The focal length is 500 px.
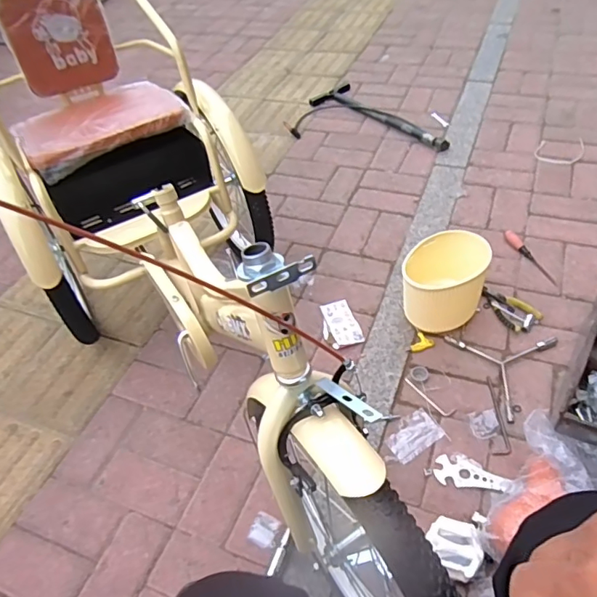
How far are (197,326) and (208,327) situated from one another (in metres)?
0.03

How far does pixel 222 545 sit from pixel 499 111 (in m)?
1.55

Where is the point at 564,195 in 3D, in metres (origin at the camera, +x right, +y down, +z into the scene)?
(0.743, -0.289, 1.405)

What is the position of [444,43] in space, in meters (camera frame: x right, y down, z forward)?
(0.589, -1.024, 2.026)

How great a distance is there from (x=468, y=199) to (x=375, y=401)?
2.343 ft

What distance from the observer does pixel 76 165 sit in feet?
2.91

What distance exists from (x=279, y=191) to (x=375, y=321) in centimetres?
56.3

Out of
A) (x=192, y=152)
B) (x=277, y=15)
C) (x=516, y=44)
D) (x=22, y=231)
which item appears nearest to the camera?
(x=22, y=231)

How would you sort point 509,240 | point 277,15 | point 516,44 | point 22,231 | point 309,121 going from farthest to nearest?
point 277,15
point 516,44
point 309,121
point 509,240
point 22,231

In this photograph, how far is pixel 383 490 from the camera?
486 millimetres

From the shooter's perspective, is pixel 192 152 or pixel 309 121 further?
pixel 309 121

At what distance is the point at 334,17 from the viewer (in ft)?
7.50

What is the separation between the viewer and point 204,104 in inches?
39.49

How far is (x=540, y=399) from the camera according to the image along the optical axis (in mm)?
1013

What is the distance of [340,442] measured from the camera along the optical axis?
1.683ft

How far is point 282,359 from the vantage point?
0.50 m

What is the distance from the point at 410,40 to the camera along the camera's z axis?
2081mm

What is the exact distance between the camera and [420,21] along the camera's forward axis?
2189 mm

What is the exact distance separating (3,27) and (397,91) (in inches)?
51.92

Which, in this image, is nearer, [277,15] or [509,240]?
[509,240]

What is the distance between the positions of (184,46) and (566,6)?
5.355 ft

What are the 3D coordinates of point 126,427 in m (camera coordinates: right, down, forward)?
(-0.360, 0.269, 1.051)

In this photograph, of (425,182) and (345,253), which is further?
(425,182)
